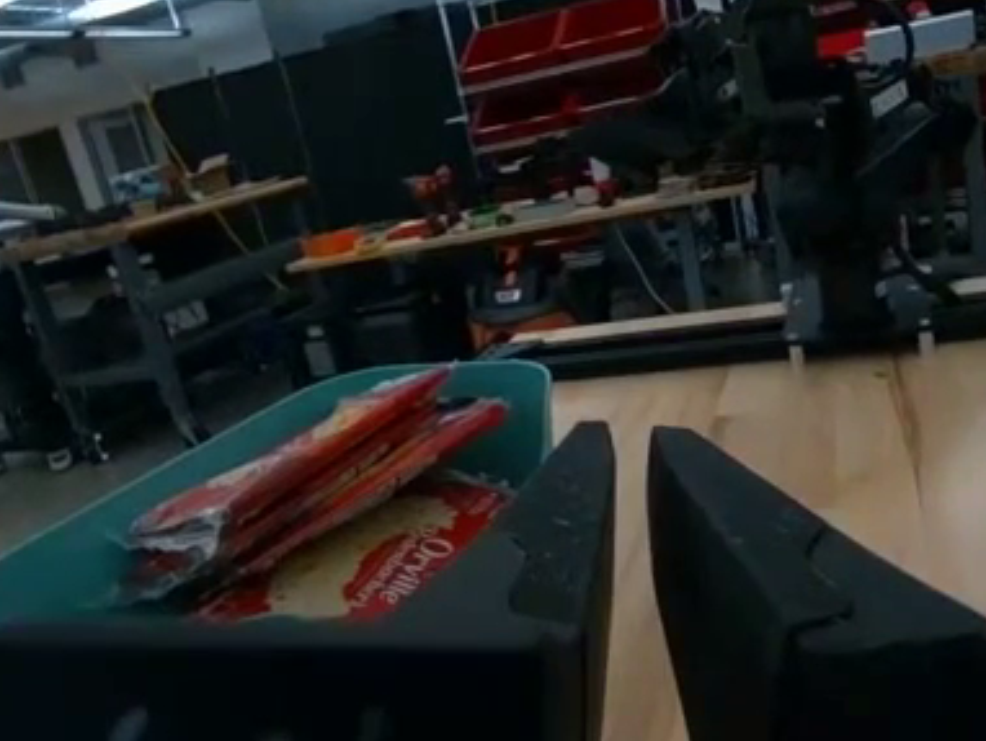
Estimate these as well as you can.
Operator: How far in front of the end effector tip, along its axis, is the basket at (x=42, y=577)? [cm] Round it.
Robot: 22 centimeters
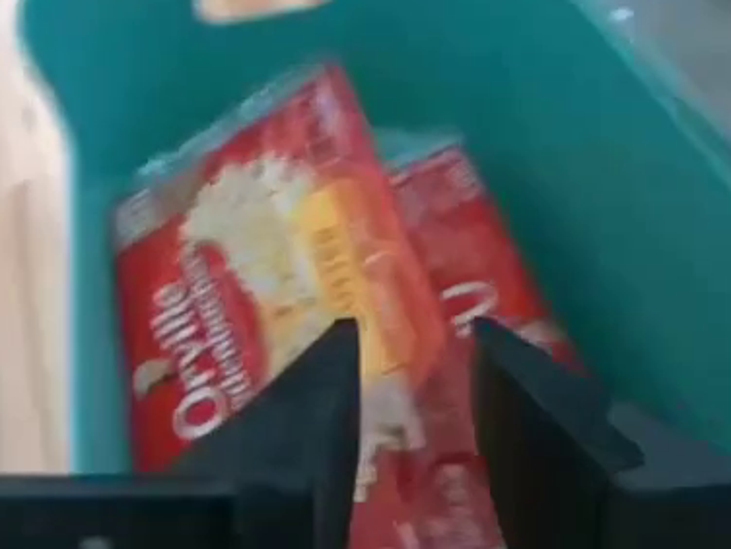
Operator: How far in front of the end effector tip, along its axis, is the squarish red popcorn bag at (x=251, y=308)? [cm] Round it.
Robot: 8 centimeters
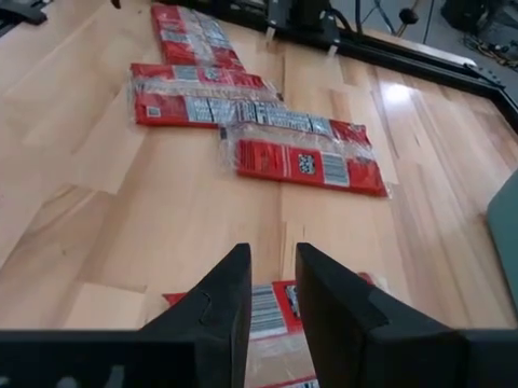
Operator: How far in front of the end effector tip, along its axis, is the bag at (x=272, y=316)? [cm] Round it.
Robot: 9 centimeters
